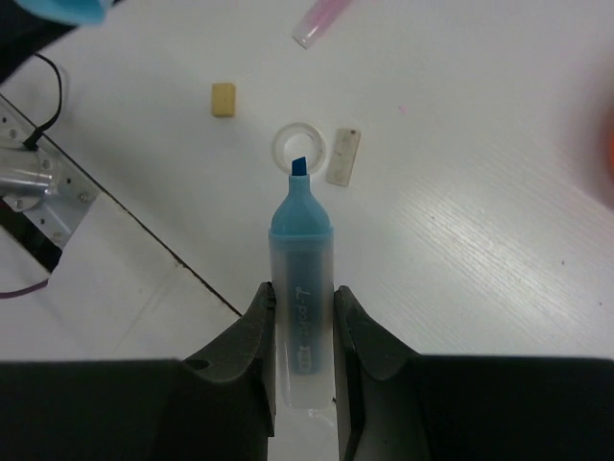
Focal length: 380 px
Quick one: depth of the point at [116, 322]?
approximately 0.422 meters

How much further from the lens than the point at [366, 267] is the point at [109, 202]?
approximately 0.056 meters

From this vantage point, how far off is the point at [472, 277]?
approximately 0.344 meters

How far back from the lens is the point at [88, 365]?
approximately 0.034 meters

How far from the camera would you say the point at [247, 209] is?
approximately 0.390 meters

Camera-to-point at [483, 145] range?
approximately 0.341 meters

